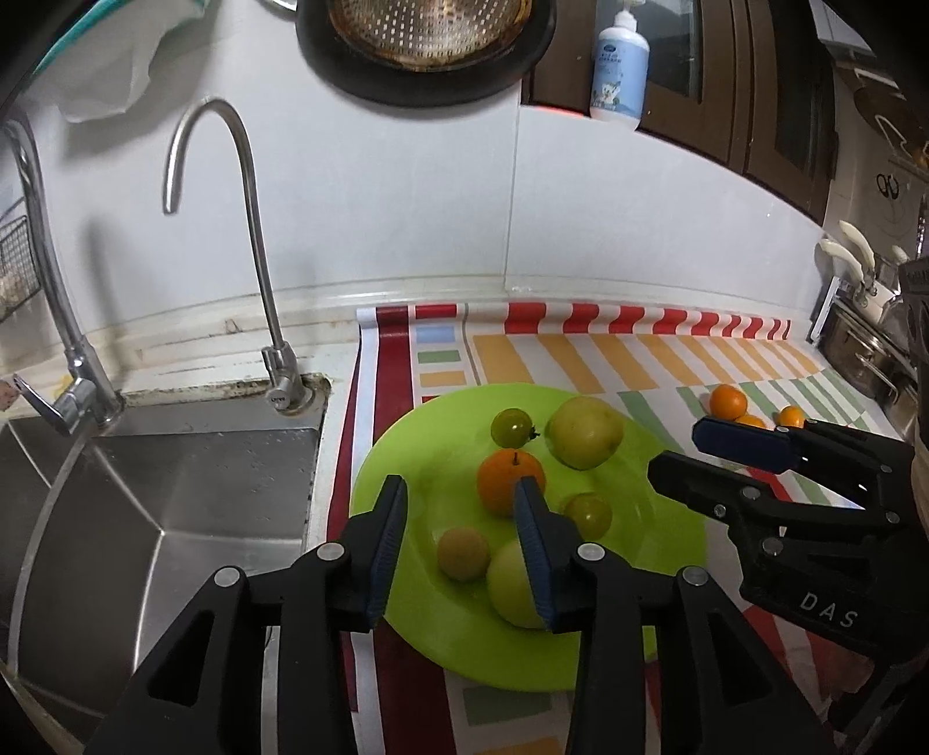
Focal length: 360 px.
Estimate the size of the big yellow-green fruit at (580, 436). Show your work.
Physical size: about 4.9 cm
Endpoints: (561, 463), (606, 403)
Size in the image = sqrt((606 - 561)^2 + (463 - 403)^2) = 75 px
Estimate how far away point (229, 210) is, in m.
0.27
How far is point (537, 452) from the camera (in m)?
0.24
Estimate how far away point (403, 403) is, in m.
0.29
